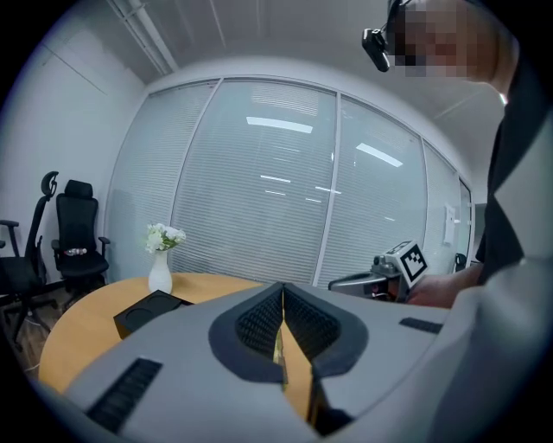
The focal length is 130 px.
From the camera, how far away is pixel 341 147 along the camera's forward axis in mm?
847

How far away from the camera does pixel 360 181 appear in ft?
2.775

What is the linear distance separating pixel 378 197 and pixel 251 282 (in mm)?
1114

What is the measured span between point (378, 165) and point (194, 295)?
1470mm

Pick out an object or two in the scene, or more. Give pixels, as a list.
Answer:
- box [146,311]

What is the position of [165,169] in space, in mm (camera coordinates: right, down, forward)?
(-885, -410, 805)

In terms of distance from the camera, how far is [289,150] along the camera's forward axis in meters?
0.841

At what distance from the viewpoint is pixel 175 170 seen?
0.807 meters

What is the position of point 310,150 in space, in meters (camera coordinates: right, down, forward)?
(0.237, -0.504, 0.845)

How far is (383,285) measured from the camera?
17.8cm

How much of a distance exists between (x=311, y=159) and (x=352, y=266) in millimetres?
812

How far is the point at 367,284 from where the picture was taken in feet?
0.609

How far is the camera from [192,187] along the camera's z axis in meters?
0.818

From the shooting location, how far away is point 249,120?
2.750 ft

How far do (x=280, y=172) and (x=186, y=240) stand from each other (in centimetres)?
81.1
